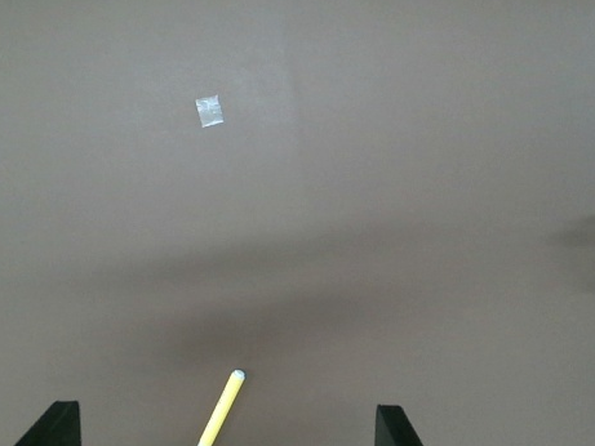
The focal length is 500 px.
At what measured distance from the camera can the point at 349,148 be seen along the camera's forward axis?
1.834 ft

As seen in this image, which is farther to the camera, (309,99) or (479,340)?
(479,340)

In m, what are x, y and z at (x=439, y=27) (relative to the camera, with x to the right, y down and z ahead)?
(0.153, -0.212, 0.552)

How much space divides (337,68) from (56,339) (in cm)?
43.7

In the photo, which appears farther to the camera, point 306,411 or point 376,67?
point 306,411

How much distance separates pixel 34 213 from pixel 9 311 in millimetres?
117

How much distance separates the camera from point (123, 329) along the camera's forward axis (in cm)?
55.6

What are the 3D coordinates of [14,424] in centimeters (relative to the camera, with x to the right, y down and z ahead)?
(-33.0, 23.6, 55.6)

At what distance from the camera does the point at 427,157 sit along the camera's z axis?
57.0cm

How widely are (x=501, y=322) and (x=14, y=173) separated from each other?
1.903ft

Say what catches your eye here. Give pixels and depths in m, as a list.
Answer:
- yellow pen [217, 418]: 0.575 m

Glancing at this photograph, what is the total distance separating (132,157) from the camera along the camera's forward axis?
0.533 m

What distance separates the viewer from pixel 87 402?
562 mm

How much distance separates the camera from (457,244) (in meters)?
0.588

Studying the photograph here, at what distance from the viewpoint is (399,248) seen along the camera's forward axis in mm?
580

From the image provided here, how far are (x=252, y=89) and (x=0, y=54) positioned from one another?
0.268 meters

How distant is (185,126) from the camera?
535 millimetres
